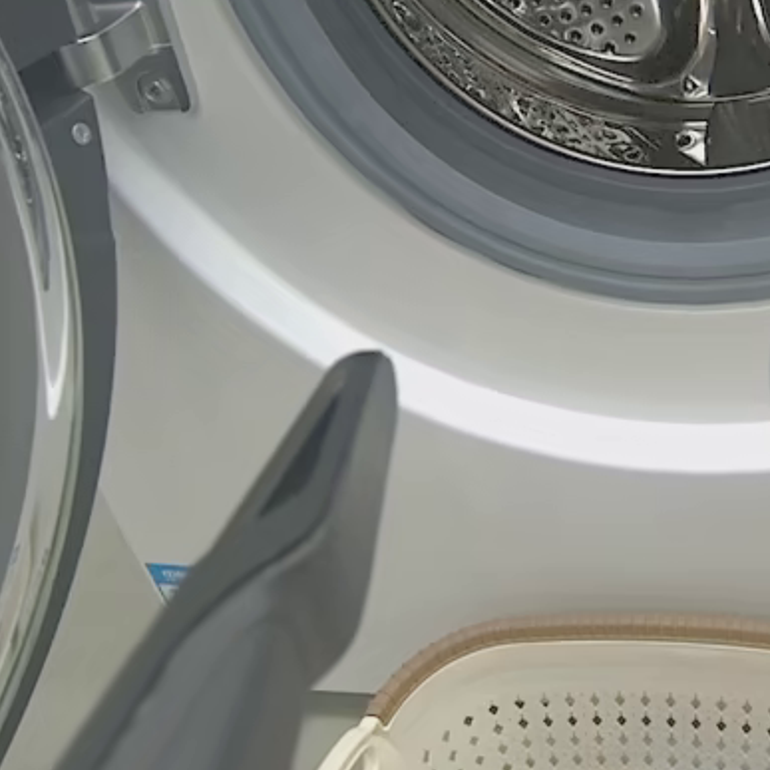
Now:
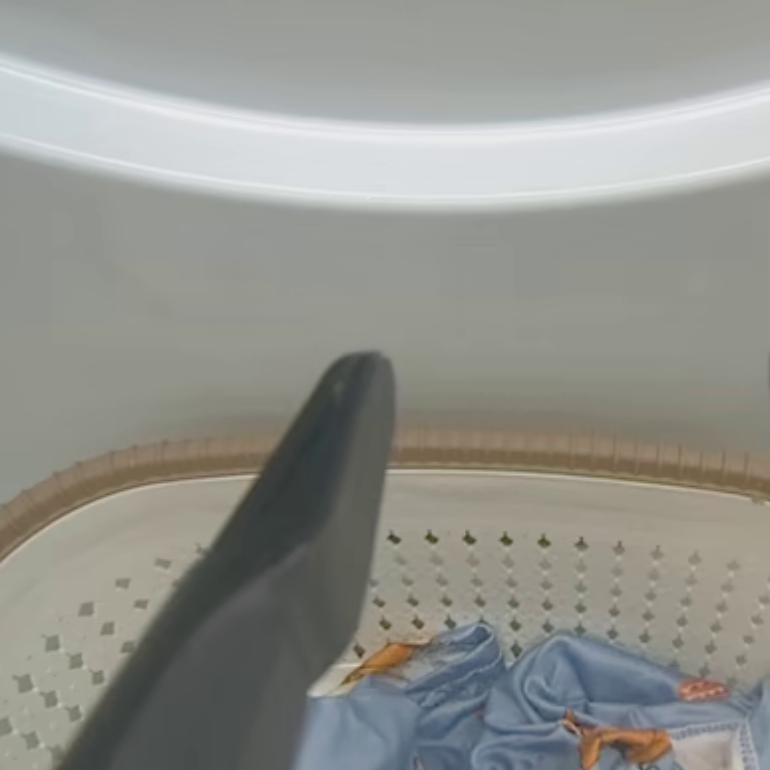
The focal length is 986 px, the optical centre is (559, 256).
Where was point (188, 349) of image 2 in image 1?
[526, 558]
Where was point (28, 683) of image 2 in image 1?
out of view
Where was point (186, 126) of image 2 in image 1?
[558, 421]
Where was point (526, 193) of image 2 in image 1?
[745, 463]
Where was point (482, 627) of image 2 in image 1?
out of view
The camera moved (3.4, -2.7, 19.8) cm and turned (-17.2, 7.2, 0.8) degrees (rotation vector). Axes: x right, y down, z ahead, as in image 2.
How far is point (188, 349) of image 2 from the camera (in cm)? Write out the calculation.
In image 1: (526, 558)
Lens distortion: small
Without the rotation = (526, 558) rotated by (17.2, -7.2, -0.8) degrees = (406, 256)
Parallax in x = 406 - 188 = 218 px
Pixels from centre = 406 - 559 = -153 px
Depth = (focal length · move right - pixels from centre · move ahead) / parallax = (986 · 3.4 - (-153) · 19.8) / 218 = (3352.4 - (-3029.4)) / 218 = 6381.8 / 218 = 29.3 cm
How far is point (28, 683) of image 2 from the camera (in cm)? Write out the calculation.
In image 1: out of view, so can't triangulate
Depth by eye ≈ 29.1 cm
